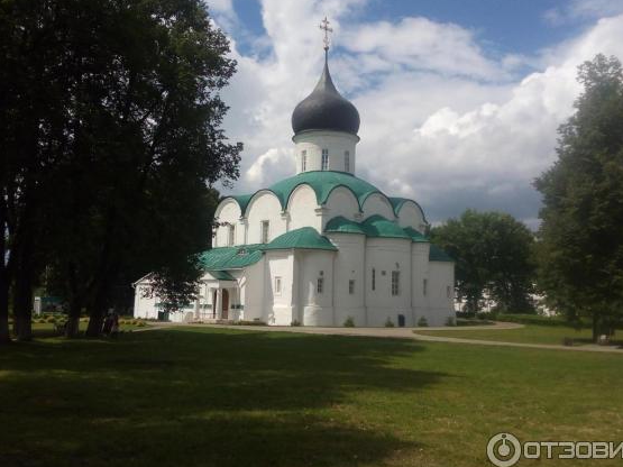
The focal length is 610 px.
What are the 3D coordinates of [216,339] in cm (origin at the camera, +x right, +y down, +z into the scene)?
(-391, 435, 2515)

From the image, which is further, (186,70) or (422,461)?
(186,70)

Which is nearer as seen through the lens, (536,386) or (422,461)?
(422,461)

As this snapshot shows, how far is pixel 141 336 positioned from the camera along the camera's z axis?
27.4 m

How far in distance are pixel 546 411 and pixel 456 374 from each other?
4.58 m

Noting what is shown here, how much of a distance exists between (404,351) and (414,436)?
1270 cm

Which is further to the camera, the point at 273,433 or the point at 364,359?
the point at 364,359

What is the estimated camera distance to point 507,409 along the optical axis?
10071mm

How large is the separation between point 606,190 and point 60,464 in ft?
73.4

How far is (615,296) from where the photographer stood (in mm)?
23723

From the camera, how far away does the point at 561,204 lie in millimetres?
25586

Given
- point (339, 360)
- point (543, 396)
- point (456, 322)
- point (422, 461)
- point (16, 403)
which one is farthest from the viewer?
point (456, 322)

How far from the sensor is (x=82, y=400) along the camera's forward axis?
10.0 metres

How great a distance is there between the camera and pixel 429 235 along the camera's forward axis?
6588cm

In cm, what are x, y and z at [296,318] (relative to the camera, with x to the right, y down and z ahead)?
(-93, 542, 3917)

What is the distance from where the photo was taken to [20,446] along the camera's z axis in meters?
7.08

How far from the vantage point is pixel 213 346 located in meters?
21.5

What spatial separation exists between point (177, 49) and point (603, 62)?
17547mm

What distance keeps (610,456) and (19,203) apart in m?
18.2

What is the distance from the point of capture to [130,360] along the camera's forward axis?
53.2ft

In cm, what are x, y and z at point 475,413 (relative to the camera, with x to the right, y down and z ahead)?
(257, 282, 959)

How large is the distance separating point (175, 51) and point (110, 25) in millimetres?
3356

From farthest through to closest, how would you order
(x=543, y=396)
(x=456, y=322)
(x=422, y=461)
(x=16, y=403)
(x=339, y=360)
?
(x=456, y=322), (x=339, y=360), (x=543, y=396), (x=16, y=403), (x=422, y=461)
